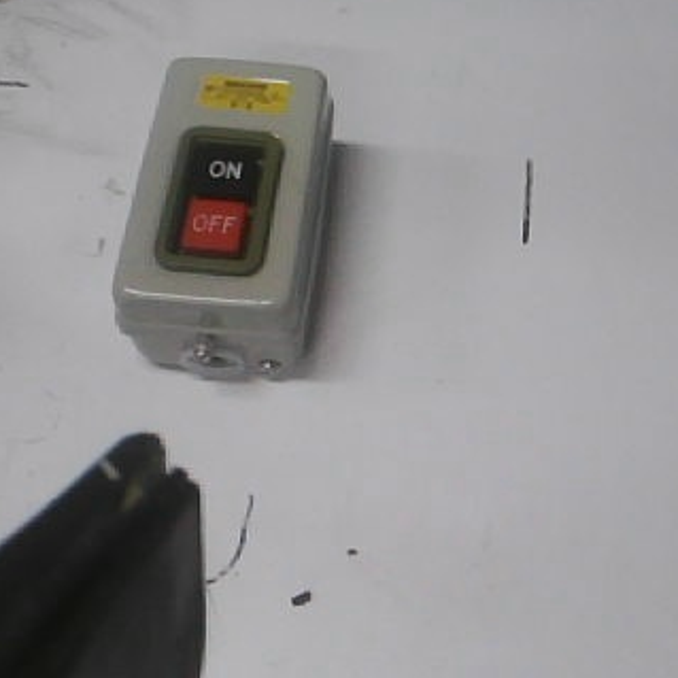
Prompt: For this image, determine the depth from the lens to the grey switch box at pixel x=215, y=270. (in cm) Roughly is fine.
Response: 31 cm

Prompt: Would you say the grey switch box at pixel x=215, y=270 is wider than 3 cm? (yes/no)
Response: yes

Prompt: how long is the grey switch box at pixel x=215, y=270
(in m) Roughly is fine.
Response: 0.10 m

